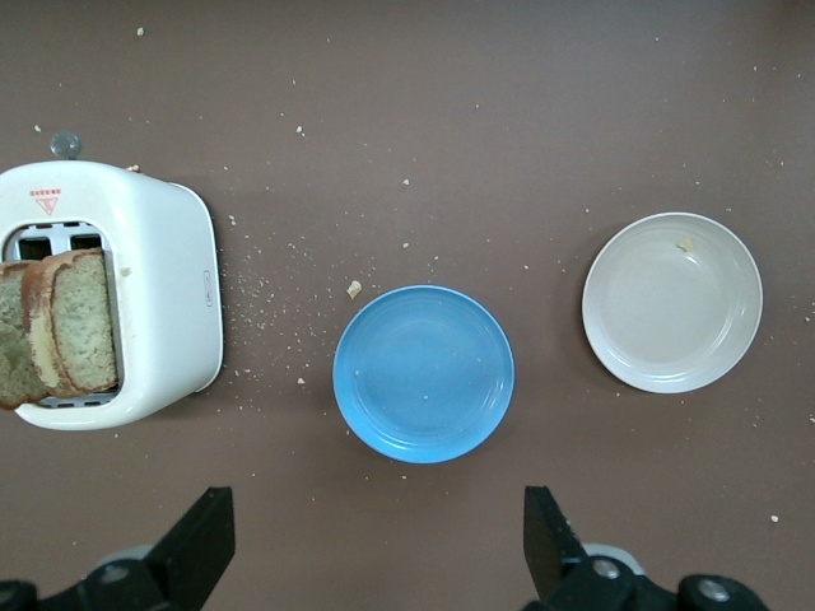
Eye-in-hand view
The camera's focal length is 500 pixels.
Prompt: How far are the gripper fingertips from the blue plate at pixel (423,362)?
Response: 39.3 cm

